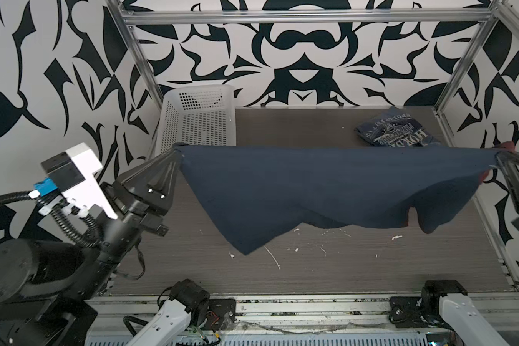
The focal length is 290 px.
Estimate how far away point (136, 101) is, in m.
1.073
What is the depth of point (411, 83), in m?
1.187
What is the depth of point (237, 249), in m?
0.697
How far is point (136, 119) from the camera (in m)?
1.085
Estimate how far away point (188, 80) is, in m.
1.168
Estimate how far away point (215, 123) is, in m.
1.170
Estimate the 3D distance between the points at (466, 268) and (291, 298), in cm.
50.2
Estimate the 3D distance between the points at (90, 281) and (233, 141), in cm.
67.0
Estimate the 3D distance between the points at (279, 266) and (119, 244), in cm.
56.3
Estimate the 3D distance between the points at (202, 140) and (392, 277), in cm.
79.3
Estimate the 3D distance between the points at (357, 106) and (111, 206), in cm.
108.0
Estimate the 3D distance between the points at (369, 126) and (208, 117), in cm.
64.7
